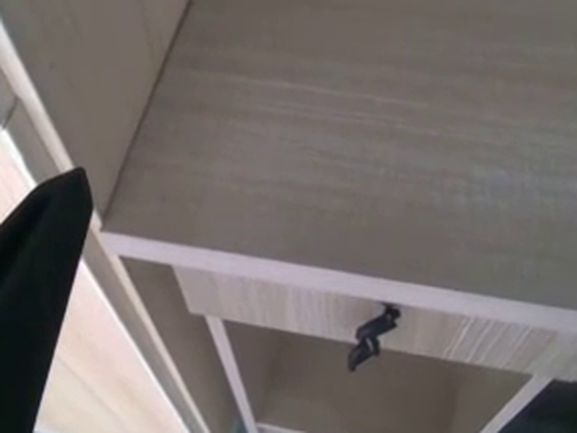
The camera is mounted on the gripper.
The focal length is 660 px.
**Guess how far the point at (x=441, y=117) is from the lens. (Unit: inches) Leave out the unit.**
15.4

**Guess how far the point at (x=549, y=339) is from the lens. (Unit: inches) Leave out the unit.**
15.4

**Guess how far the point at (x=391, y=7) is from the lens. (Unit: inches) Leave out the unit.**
17.4

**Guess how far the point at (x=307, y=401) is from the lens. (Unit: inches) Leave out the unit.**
33.0

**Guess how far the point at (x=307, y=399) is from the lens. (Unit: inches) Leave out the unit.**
33.1

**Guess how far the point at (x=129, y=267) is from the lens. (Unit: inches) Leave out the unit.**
15.5

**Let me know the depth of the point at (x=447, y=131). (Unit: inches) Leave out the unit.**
15.2

